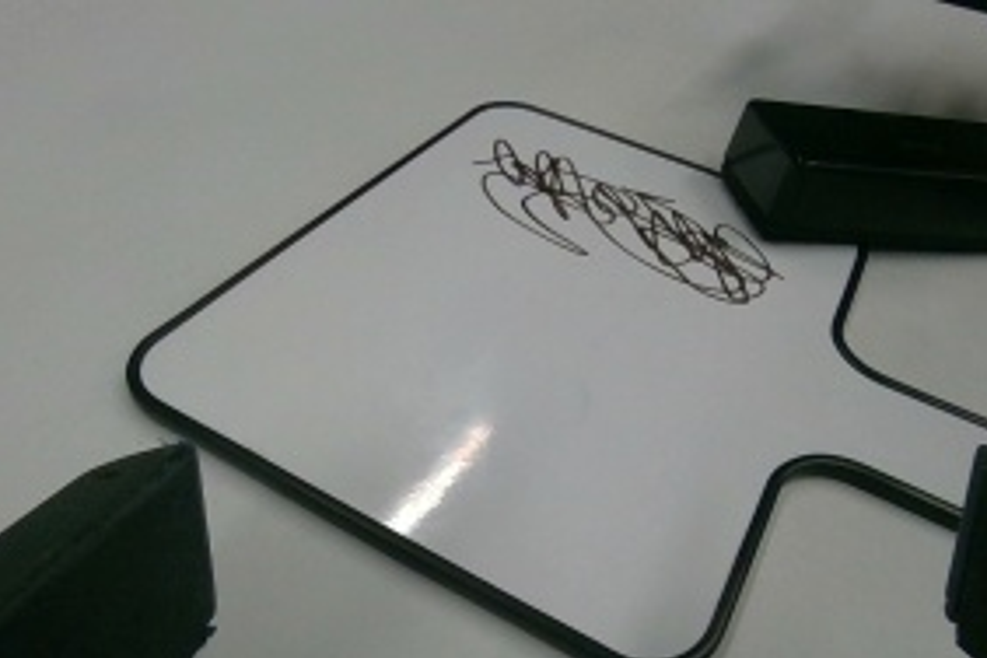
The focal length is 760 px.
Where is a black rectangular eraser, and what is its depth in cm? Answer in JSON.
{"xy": [904, 183], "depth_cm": 25.1}
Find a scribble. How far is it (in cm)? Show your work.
Location: (540, 190)
Edges: (489, 172), (763, 285)
Apparent size = √((763 - 489)² + (285 - 172)²) = 296 px
Real size ≈ 10.6 cm
Distance from the camera = focal length · real size / apparent size = 760 · 10.6 / 296 = 27.2 cm
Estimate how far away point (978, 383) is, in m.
0.230
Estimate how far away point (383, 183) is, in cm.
26.7
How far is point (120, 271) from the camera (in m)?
0.230
